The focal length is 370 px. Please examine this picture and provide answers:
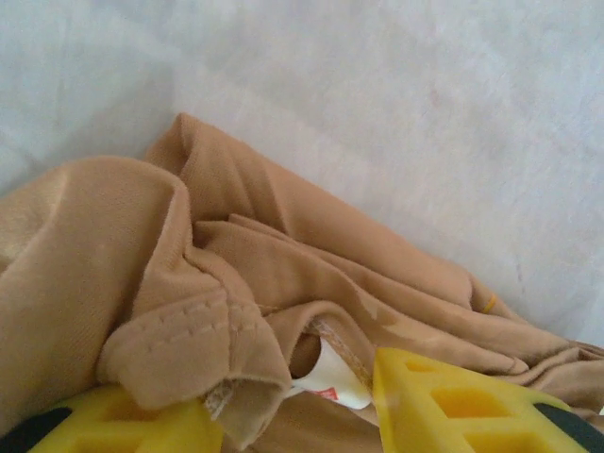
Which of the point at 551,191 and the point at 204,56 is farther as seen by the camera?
the point at 551,191

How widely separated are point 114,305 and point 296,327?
0.038 m

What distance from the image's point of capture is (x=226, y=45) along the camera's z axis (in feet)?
0.256

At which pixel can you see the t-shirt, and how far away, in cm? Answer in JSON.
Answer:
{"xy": [283, 236], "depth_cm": 8.8}

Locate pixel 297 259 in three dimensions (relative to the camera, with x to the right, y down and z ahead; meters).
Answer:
(0.000, 0.007, 0.087)

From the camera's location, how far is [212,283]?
70mm

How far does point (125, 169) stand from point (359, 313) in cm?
6.5

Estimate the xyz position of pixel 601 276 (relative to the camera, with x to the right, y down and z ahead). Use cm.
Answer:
(15.7, 2.5, 18.8)

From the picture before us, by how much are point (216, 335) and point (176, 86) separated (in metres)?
0.050

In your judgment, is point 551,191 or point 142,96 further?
point 551,191

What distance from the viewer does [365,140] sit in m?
0.100

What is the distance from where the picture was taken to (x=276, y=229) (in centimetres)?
8.9

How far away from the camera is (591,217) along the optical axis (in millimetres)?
167

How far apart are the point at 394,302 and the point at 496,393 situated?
0.042 metres

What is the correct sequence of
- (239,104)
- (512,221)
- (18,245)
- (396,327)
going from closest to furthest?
(18,245), (239,104), (396,327), (512,221)

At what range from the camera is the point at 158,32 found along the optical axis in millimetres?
72

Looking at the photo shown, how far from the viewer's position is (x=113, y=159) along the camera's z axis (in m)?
0.066

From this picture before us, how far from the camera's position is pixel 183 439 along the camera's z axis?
6.1cm
